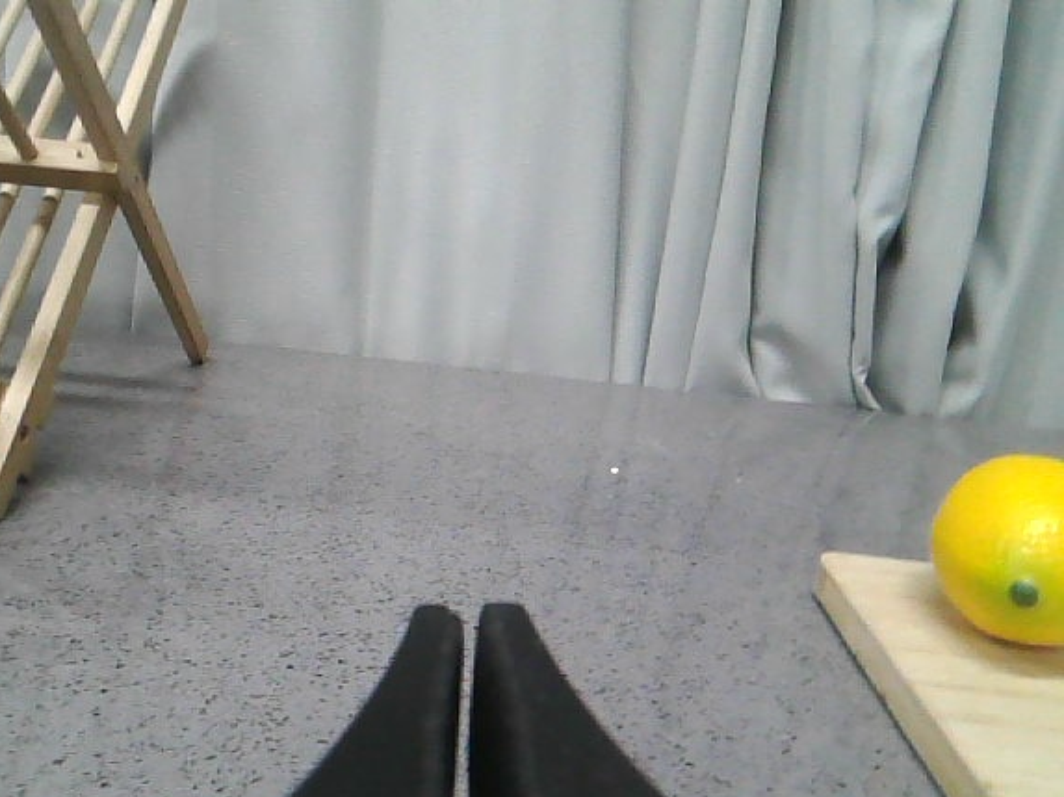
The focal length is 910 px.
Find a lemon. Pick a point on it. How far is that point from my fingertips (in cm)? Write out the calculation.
Where the fingertips would meet: pixel (467, 669), depth ≈ 11.6 cm
Lemon: pixel (1005, 550), depth ≈ 30.7 cm
Forward = object depth - fingertip depth = 30.7 - 11.6 = 19.1 cm
Right of the fingertips ≈ 17.8 cm
Down from the fingertips ≈ 1.4 cm
Distance = √(forward² + right² + down²) = √(19.1² + 17.8² + 1.4²) = 26.1 cm
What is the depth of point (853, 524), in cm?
48.0
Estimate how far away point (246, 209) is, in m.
0.68
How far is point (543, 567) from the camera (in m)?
0.40
